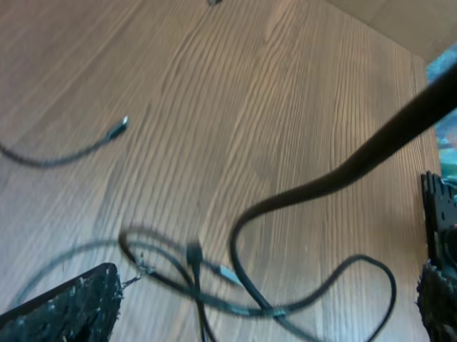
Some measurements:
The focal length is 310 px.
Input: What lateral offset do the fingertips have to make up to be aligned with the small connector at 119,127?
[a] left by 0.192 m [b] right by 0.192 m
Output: [a]
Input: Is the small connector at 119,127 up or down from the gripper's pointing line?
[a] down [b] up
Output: [a]
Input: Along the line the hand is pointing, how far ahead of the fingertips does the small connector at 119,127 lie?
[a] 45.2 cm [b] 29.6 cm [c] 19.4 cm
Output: [b]
